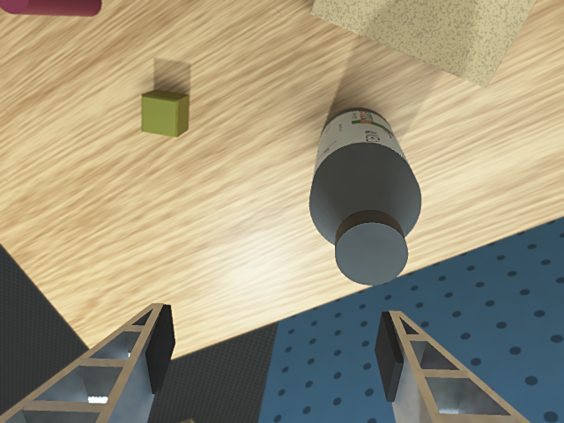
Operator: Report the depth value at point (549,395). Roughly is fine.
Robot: 0.52 m.
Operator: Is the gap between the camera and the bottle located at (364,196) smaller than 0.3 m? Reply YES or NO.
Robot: YES.
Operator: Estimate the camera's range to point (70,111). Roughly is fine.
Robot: 0.35 m.
